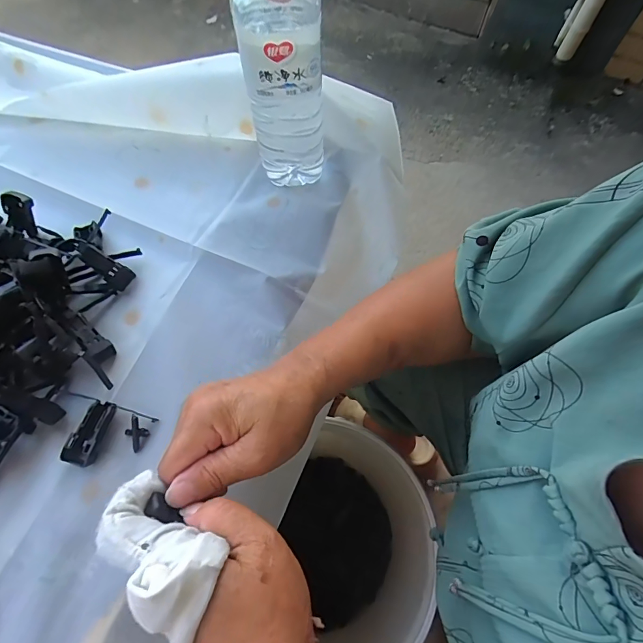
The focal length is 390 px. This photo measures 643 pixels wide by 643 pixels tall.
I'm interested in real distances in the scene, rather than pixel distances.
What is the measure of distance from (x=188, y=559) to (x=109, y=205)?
1.093ft

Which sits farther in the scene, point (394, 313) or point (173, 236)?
point (173, 236)

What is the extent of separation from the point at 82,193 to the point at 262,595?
386 mm

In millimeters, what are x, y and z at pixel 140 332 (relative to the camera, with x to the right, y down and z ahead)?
(-155, 10, 338)

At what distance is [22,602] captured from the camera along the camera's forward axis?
0.852ft

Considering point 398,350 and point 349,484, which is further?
point 349,484

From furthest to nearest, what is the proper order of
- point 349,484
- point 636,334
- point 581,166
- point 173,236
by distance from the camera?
point 581,166
point 349,484
point 173,236
point 636,334

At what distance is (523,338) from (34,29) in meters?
1.88

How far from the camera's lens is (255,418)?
0.23 meters

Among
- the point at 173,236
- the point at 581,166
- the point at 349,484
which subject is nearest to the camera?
the point at 173,236

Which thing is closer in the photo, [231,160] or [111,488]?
[111,488]

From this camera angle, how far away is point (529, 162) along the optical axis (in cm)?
110.9

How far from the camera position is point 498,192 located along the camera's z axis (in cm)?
107.2

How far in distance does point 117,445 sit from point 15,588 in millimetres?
104

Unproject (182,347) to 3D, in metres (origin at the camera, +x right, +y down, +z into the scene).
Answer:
(-0.119, 0.023, 0.336)

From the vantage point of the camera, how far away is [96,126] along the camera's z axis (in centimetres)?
42.0

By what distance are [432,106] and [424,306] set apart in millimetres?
1145

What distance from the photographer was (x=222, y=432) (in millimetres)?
228

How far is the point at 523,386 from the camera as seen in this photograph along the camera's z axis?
24.7cm

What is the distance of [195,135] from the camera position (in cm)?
41.8

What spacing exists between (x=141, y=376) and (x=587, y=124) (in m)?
1.38

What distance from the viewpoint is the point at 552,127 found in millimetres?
1137

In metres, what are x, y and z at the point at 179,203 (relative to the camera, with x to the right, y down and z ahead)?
(-0.140, -0.116, 0.389)
